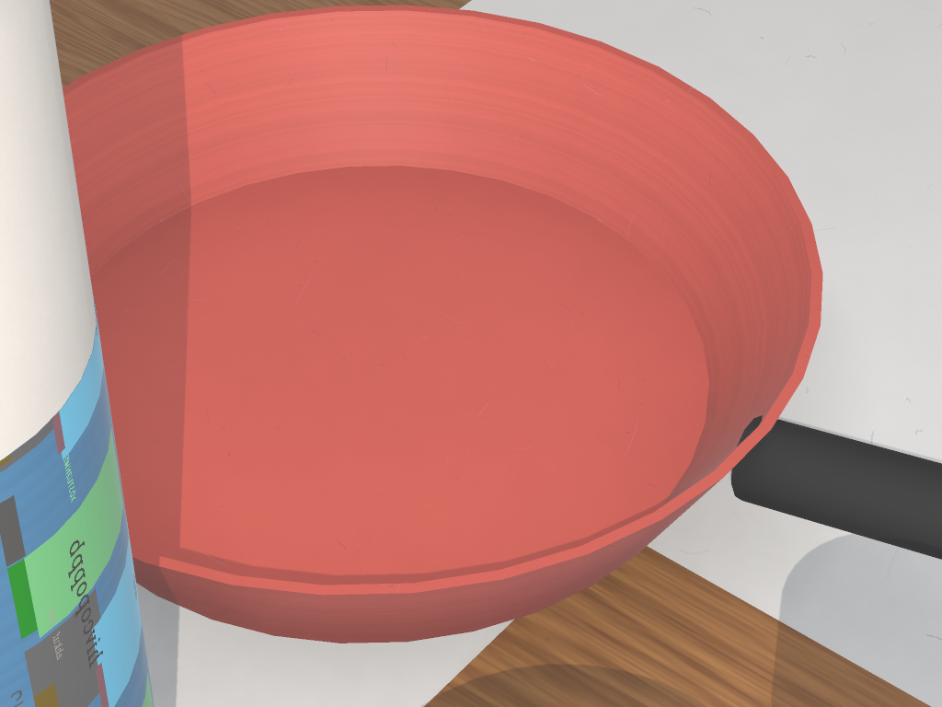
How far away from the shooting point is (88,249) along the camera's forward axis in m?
0.655

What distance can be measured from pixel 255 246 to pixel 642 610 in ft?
0.575

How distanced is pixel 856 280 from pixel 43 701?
31.6cm

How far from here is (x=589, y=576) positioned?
55.3 centimetres

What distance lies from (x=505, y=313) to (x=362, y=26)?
107 mm

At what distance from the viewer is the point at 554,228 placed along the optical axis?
67.1 centimetres

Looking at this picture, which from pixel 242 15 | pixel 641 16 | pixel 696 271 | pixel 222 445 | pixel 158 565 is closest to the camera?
pixel 158 565

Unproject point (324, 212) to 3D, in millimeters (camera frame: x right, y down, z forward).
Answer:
(-44, -43, 677)

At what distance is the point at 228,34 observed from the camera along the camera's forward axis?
26.66 inches

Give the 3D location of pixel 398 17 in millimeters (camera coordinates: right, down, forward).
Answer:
(-22, -103, 685)

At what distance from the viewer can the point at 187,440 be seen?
1.983 ft

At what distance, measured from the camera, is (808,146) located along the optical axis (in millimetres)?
709

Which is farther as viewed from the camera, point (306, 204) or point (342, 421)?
point (306, 204)

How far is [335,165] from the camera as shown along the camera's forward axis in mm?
693

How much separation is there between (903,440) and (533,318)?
0.360ft

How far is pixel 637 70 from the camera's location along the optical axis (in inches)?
26.11

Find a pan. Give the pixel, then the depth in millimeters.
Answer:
[442,319], 641 millimeters

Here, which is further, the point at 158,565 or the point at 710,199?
the point at 710,199
